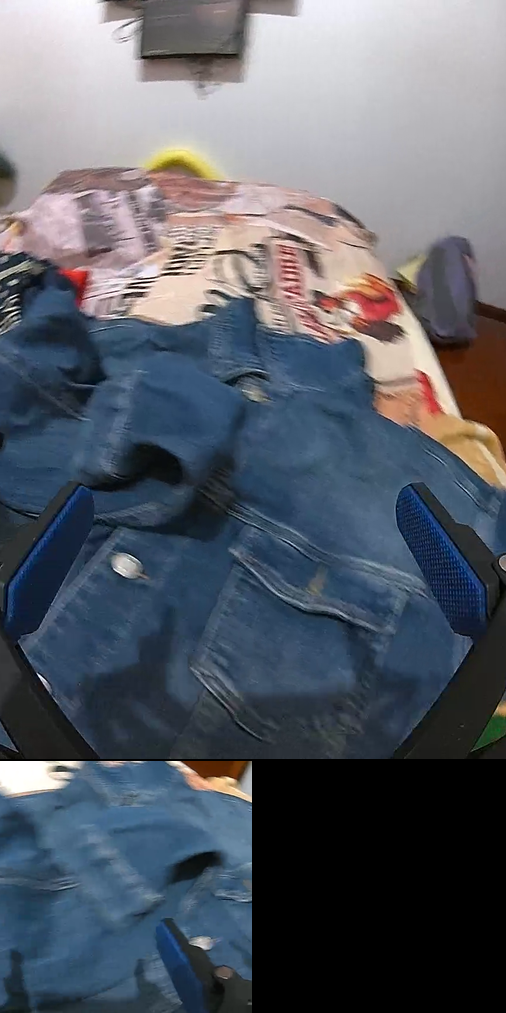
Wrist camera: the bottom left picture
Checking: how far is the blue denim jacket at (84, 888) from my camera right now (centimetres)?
Close to 23.0 centimetres.
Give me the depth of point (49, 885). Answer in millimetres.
Estimated at 211 millimetres.
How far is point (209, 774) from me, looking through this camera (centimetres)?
That's 146.4 centimetres.
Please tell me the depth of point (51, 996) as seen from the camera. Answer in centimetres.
I'd estimate 16.8 centimetres.
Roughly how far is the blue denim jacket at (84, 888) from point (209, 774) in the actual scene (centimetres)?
They're about 156.7 centimetres apart.
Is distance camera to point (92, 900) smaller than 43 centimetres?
Yes.
